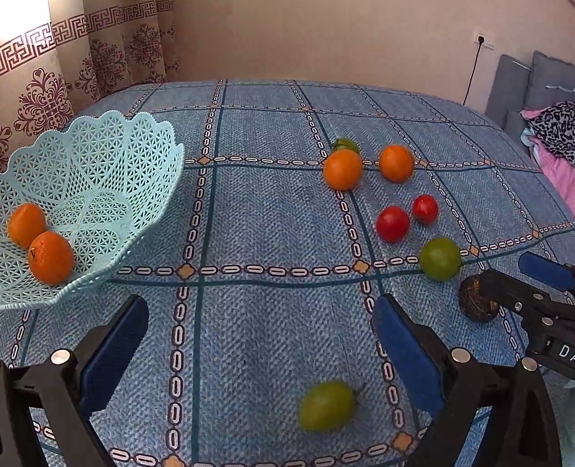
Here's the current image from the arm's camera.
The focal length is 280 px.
The z-distance from the camera to the blue checked bedspread near <261, 217> is 22 centimeters.
The spot at pixel <80, 63> sits 35 centimeters from the camera.
The camera's distance to the pale green tomato near <326, 405> comes out to 12 centimeters.
In the real scene, the spot at pixel <188, 189> and the blue checked bedspread near <261, 217> are separated by 7 centimeters, point to point.
